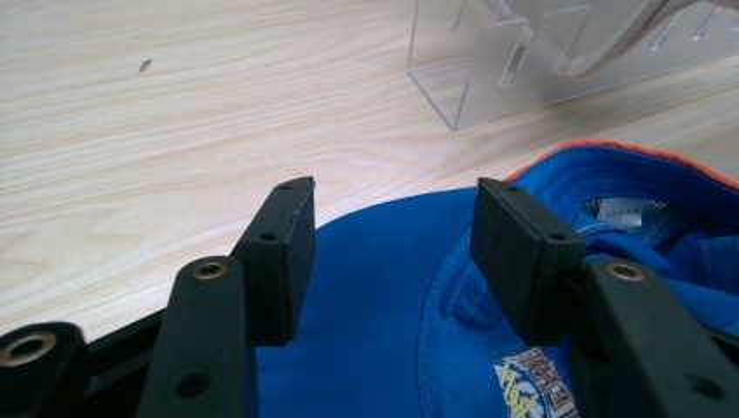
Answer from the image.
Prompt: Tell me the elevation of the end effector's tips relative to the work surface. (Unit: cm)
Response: The fingertips are 7.9 cm off the work surface.

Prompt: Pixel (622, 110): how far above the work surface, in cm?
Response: Relative to the work surface, the height of pixel (622, 110) is 0.0 cm.

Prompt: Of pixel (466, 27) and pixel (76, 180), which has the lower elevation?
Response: The one that's lower is pixel (76, 180).

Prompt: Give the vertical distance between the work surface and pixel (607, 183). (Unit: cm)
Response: Measured up from the work surface, pixel (607, 183) is at 3.1 cm.

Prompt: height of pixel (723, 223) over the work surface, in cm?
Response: Pixel (723, 223) is 3.0 cm above the work surface.

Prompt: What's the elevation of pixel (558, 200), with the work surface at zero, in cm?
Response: Measured up from the work surface, pixel (558, 200) is at 3.7 cm.

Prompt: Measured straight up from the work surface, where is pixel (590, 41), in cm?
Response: Pixel (590, 41) is 5.5 cm above the work surface.

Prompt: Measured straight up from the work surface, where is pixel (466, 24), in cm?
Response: Pixel (466, 24) is 3.0 cm above the work surface.

